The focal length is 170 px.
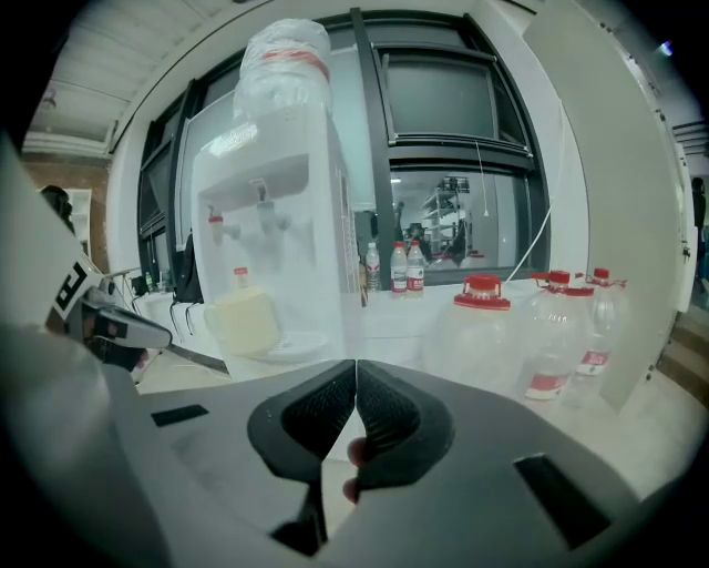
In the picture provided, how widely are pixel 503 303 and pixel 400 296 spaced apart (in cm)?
41.4

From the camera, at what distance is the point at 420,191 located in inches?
32.26

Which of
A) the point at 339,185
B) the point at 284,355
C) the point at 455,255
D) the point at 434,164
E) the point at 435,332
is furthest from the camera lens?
the point at 455,255

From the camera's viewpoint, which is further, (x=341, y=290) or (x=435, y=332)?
(x=435, y=332)

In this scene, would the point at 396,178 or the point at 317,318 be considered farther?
the point at 396,178

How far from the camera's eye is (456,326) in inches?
13.17

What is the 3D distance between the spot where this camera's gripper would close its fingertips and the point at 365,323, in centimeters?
46.5

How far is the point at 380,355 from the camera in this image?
571 millimetres

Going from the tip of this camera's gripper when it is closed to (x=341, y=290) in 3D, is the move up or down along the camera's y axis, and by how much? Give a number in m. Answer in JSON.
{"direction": "up", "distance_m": 0.035}

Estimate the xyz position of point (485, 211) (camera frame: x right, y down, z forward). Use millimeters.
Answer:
(771, -402, 821)

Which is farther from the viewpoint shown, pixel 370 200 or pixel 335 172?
pixel 370 200

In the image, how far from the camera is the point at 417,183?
0.810 meters

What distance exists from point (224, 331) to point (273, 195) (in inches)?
9.18

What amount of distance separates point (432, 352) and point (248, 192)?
54.6cm

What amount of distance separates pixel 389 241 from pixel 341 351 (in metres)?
0.593

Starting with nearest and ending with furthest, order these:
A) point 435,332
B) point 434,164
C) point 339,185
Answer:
point 339,185, point 435,332, point 434,164

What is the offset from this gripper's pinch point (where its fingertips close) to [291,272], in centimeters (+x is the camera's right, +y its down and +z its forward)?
(-10.2, -6.4, 16.5)

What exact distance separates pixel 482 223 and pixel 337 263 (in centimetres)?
106.9

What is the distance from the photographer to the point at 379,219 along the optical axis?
2.442ft

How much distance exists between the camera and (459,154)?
2.078 ft

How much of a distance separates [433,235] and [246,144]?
2.987 ft

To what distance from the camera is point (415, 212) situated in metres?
0.846

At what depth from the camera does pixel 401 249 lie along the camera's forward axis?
2.035 ft

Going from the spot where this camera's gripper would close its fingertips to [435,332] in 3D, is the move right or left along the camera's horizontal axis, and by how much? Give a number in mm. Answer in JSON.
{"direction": "right", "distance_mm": 217}

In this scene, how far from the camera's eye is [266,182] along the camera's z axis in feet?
0.767

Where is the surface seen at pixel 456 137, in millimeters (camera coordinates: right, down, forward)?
(492, -697, 606)

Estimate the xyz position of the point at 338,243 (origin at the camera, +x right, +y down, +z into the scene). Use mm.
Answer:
(-28, -53, 250)
